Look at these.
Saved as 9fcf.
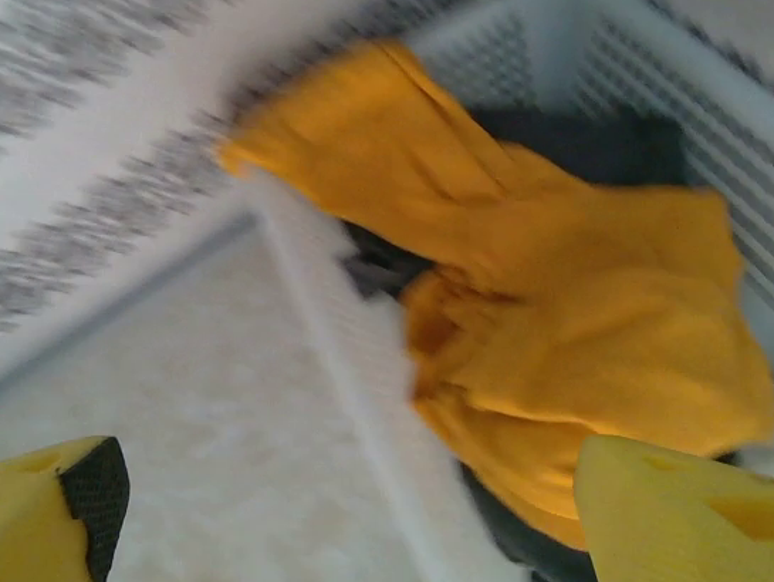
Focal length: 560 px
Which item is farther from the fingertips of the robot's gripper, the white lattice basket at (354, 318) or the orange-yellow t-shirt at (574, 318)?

white lattice basket

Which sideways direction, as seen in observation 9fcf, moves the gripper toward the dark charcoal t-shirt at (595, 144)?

right

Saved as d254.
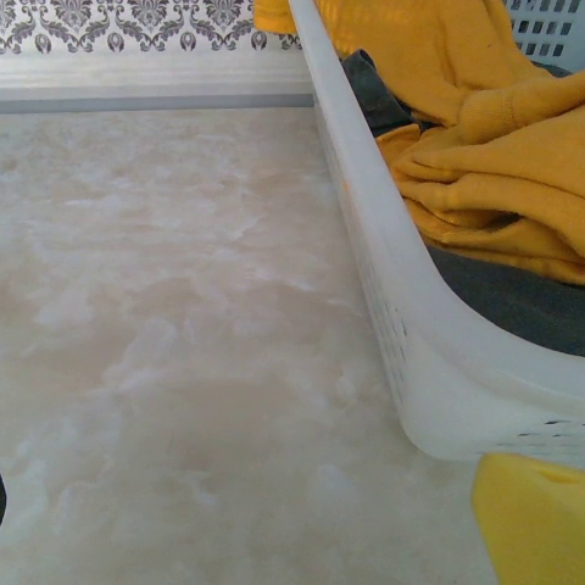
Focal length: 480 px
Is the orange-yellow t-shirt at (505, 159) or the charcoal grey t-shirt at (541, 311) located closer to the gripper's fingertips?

charcoal grey t-shirt

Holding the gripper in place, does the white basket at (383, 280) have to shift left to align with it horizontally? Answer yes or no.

Yes.

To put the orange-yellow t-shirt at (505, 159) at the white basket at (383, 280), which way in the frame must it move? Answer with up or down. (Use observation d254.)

down

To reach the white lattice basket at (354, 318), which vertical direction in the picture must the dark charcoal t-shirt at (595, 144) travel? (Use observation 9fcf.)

down

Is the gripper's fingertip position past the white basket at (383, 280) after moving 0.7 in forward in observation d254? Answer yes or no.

No.

